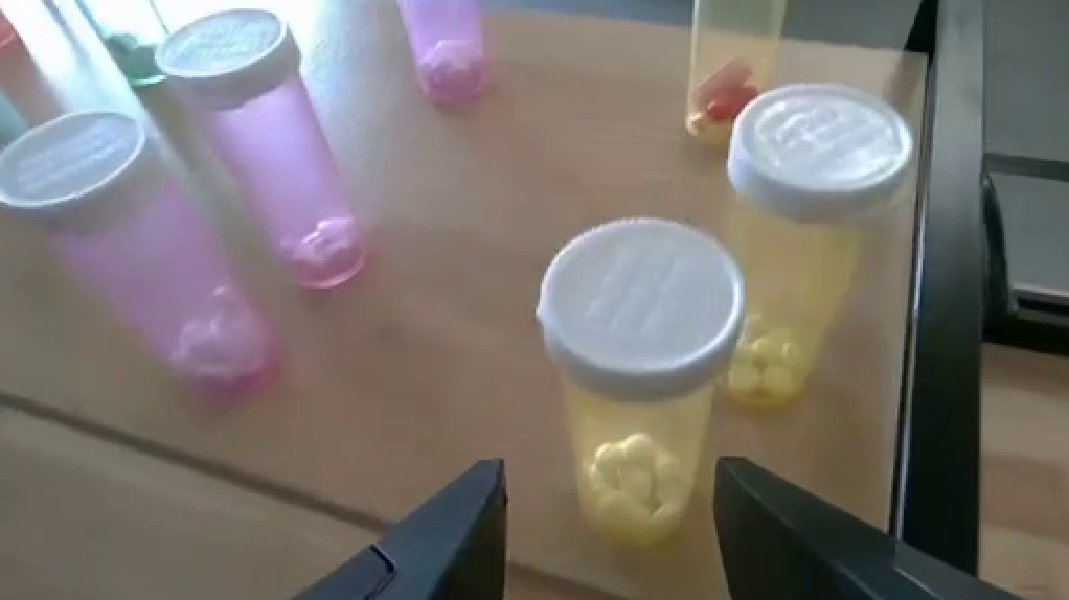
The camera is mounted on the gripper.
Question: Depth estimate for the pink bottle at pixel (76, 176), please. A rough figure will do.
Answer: roughly 4in

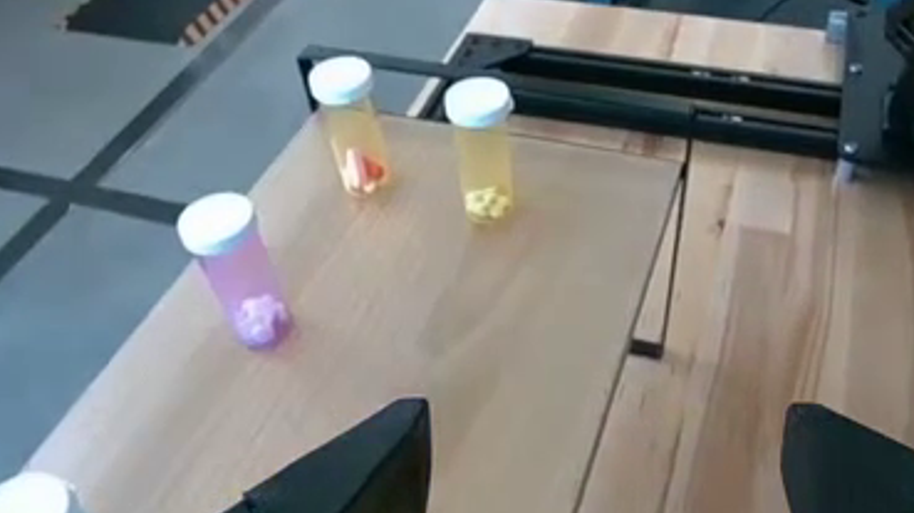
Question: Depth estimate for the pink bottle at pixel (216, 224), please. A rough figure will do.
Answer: roughly 11in

